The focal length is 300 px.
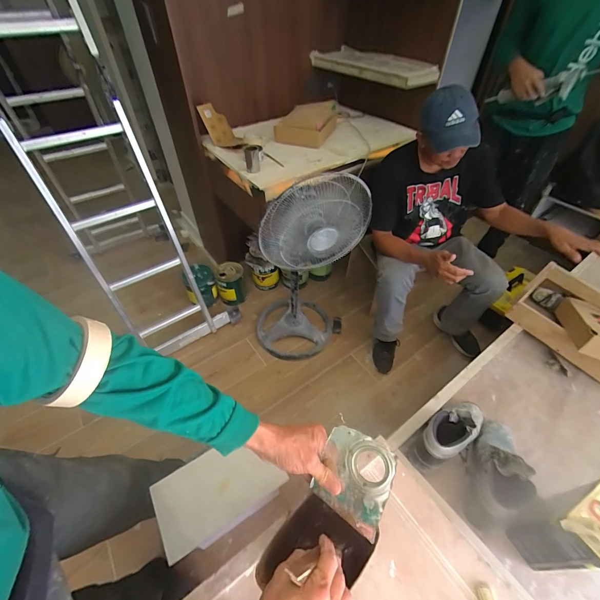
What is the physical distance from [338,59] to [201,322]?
4.760 ft

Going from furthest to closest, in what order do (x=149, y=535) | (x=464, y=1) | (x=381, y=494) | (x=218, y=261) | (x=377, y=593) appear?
(x=218, y=261) → (x=464, y=1) → (x=149, y=535) → (x=377, y=593) → (x=381, y=494)

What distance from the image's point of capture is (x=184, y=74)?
1.425 metres

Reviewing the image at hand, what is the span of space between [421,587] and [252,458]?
0.496 metres

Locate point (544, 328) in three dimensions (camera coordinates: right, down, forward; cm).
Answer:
(89.3, 10.6, 109.5)

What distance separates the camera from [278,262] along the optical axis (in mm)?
1130

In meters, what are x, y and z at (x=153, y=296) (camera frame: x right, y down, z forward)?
(-0.900, -0.020, 1.834)

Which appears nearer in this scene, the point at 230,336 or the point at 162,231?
the point at 230,336

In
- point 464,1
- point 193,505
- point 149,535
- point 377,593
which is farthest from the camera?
point 464,1

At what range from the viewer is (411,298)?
172.3cm

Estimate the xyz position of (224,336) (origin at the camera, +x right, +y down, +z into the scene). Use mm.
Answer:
(-410, 197, 1633)

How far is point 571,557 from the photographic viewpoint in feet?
1.945

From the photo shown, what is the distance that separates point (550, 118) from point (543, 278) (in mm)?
776

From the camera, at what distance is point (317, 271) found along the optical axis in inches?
73.16

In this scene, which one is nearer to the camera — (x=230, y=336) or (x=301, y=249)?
(x=301, y=249)

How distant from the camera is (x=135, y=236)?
7.546 feet

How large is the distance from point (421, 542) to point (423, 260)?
0.829 meters

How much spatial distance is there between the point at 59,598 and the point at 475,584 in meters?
0.703

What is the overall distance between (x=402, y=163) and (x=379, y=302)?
60.2 cm

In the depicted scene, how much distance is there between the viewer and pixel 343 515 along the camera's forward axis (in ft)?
1.334

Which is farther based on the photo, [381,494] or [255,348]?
[255,348]

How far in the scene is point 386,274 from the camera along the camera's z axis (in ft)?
3.797

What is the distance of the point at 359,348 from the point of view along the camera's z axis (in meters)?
1.587
